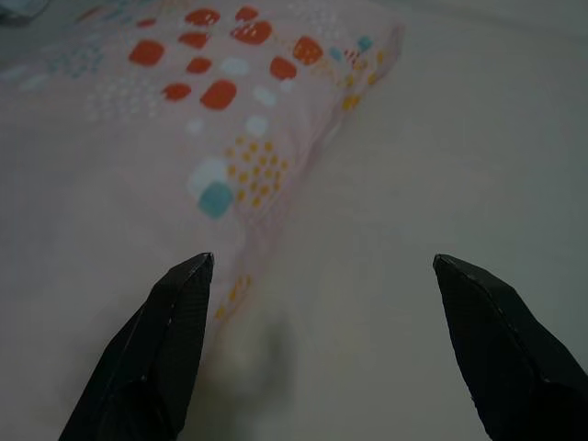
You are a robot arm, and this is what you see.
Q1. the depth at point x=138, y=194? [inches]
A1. It's 9.2 in away.

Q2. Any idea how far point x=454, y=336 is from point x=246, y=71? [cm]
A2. I'd say 27.9 cm.

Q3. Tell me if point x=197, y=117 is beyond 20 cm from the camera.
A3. Yes

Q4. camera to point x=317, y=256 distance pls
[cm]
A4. Point x=317, y=256 sits about 37.6 cm away.

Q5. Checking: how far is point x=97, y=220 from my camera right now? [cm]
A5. It's 22.0 cm away.

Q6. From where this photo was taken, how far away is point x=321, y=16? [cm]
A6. Somewhere near 39.1 cm.

